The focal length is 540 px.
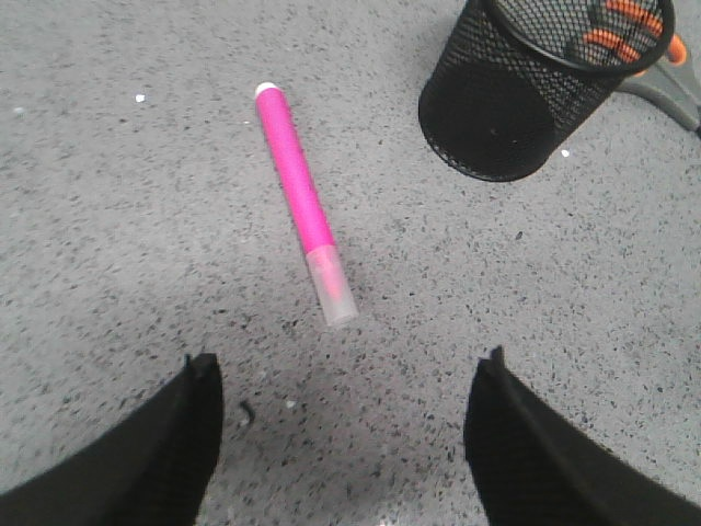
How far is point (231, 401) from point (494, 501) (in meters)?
0.16

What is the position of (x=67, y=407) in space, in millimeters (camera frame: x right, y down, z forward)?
(-116, 68, 223)

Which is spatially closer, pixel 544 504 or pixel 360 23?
pixel 544 504

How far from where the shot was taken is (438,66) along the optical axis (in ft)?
0.92

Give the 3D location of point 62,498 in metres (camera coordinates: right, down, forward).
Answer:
(-0.033, 0.030, 0.063)

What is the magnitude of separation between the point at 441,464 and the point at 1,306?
202mm

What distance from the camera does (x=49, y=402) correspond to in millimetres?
222

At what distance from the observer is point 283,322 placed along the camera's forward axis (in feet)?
0.82

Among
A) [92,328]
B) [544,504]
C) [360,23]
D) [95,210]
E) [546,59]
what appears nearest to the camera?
[544,504]

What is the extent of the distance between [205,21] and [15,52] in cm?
9.9

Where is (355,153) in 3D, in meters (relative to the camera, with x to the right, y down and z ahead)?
(0.002, -0.047, 0.293)

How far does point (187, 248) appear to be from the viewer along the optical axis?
25.7 centimetres

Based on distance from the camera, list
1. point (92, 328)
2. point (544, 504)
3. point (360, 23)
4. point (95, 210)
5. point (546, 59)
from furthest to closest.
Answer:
point (360, 23) > point (95, 210) > point (92, 328) > point (546, 59) > point (544, 504)

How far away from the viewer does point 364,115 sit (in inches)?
11.95

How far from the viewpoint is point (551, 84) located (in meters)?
0.23

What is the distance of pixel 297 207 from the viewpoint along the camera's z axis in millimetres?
262

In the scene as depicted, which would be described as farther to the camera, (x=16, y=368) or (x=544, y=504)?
(x=16, y=368)

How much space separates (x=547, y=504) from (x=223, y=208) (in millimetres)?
218

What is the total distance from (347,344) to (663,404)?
0.16m

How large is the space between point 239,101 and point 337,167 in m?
0.07

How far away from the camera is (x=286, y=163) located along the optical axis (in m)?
0.27

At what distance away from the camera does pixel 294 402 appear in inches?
9.38

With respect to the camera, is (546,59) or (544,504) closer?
(544,504)
